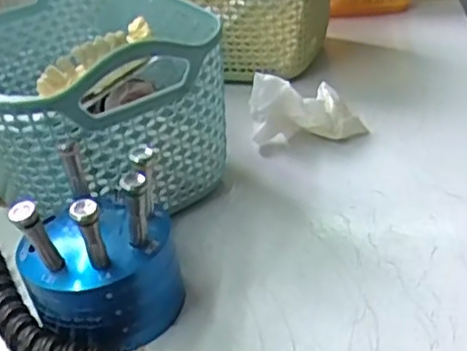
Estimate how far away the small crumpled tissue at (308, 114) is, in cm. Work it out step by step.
Endpoints: (252, 137), (367, 129)
Actual span ~ 6.5 cm
Span in the image = sqrt((367 - 252)**2 + (137 - 129)**2) = 115 px
Focal length ~ 650 px
Distance = focal length * actual span / span in the image = 650 * 6.5 / 115 = 36.7 cm
